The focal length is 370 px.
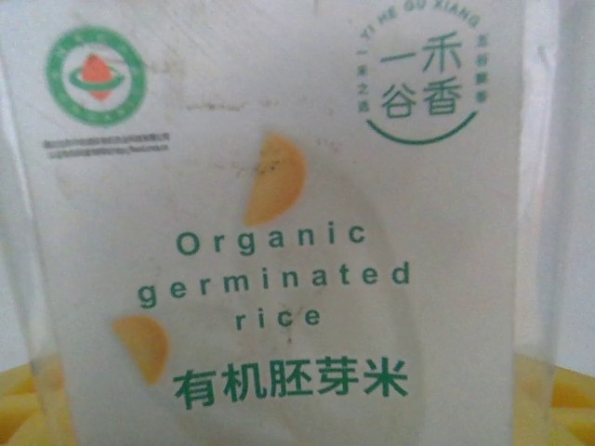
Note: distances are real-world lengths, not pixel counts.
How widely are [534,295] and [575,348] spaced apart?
2.7cm

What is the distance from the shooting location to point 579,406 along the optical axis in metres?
0.060

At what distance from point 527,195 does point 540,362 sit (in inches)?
2.63

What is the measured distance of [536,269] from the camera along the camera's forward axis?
0.475 feet

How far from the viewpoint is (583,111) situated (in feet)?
0.440

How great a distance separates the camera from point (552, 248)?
0.142 metres

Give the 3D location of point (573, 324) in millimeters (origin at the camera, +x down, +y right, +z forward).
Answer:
(40, 110, 144)

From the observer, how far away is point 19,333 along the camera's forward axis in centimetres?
15.1

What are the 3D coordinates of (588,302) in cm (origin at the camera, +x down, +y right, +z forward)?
(3.1, 11.6, 14.3)

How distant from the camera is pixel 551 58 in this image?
13.3 cm

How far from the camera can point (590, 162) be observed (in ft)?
0.446

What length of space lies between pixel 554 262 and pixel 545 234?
1.2 centimetres

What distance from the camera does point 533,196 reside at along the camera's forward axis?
0.142m

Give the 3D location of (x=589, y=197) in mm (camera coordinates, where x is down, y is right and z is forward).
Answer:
(-10, 112, 138)

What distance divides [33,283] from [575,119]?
22.1 centimetres

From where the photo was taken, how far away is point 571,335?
144 millimetres
